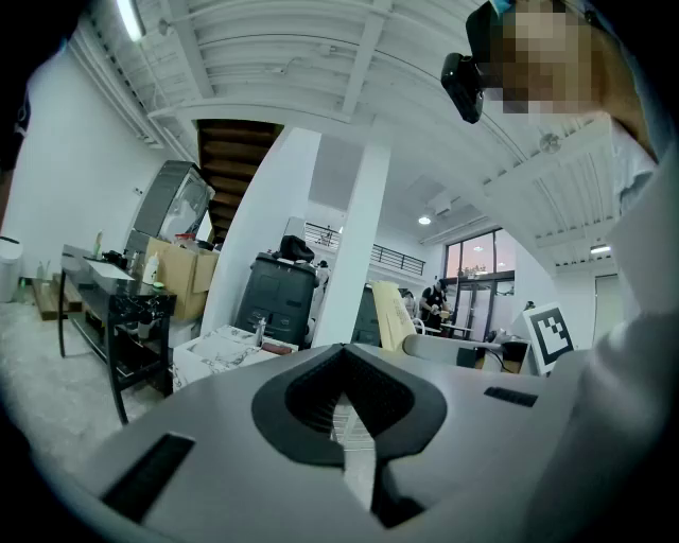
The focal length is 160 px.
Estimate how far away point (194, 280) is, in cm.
84.3
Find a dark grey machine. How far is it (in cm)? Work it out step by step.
Position in the image: (279, 291)
Edge pixels: (245, 290), (310, 306)
Apparent size = √((310 - 245)² + (306 - 290)²) = 67 px
True size ≈ 54.5 cm
Depth = focal length · true size / apparent size = 160 · 54.5 / 67 = 130.1 cm
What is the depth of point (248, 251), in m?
1.391
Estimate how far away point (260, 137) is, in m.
1.510
